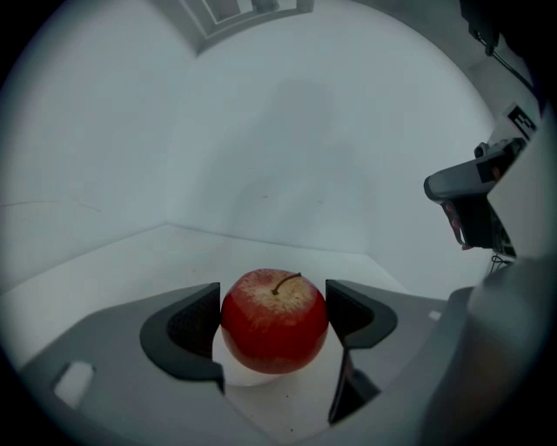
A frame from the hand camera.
Which would the camera see as farther away: the red apple at (275, 320) or pixel (230, 125)?
pixel (230, 125)
Depth of pixel (328, 200) from the viewer (mm)? Leave out the unit.
409
Pixel (273, 278) and pixel (328, 125): which of them is farther from the lens?
pixel (328, 125)
Find the distance between the red apple at (275, 320) and pixel (355, 276). [mm] Leave out the unit.
322
farther from camera: pixel (334, 253) than pixel (355, 276)?
yes
Find the depth of pixel (195, 206). [mm] Leave out the unit.
424
